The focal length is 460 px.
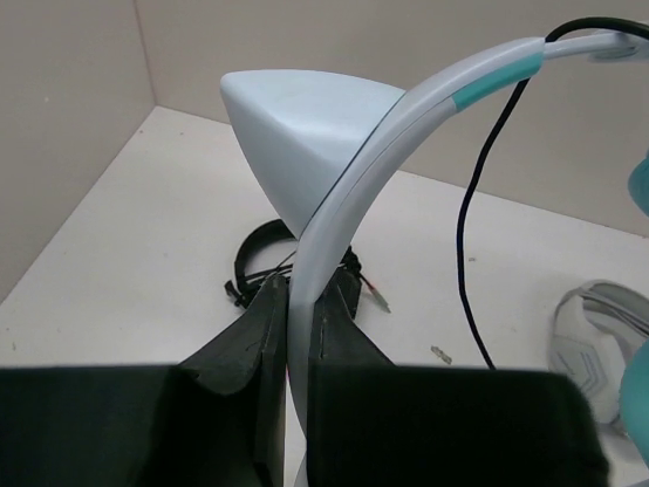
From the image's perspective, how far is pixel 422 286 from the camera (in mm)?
648

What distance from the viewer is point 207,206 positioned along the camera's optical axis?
68.4 centimetres

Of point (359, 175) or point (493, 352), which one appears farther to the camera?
point (493, 352)

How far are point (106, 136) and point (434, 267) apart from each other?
52.5cm

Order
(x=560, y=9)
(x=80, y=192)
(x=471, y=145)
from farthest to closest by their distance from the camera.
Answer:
(x=471, y=145)
(x=80, y=192)
(x=560, y=9)

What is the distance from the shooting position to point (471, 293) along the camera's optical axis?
25.66 inches

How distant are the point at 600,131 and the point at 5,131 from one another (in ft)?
2.441

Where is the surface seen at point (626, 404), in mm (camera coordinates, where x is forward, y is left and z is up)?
(166, -109, -58)

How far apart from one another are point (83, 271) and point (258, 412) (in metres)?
0.615

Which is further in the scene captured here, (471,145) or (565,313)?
(471,145)

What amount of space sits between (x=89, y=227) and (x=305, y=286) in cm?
60.8

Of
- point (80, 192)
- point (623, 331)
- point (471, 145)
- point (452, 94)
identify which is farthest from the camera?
point (471, 145)

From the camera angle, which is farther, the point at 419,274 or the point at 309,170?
the point at 419,274

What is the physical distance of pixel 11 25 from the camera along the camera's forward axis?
466mm

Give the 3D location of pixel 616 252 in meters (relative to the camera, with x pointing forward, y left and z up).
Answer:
(0.731, -0.468, -0.014)

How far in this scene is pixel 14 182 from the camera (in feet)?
1.741

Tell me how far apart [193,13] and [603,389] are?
70.7 centimetres

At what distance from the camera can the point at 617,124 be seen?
612 mm

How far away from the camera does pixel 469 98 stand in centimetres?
10.7

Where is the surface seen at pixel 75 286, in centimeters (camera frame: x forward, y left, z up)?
(58.4, 31.8, -5.5)

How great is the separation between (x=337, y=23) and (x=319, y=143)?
1.818 ft

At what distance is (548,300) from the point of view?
660mm

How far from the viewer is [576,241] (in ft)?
2.405
